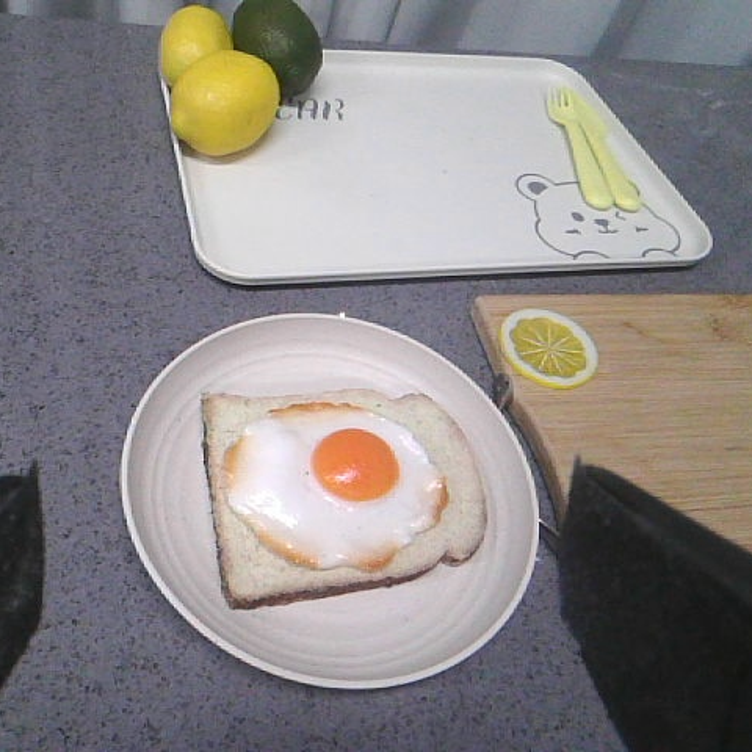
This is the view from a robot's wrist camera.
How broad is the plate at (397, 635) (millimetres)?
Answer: 195 mm
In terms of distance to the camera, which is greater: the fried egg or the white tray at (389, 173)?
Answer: the white tray
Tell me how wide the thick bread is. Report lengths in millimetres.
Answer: 133 mm
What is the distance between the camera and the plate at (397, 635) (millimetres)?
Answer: 339 mm
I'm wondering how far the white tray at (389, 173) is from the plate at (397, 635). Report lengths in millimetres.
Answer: 344 mm
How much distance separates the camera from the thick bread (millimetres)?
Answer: 333 mm
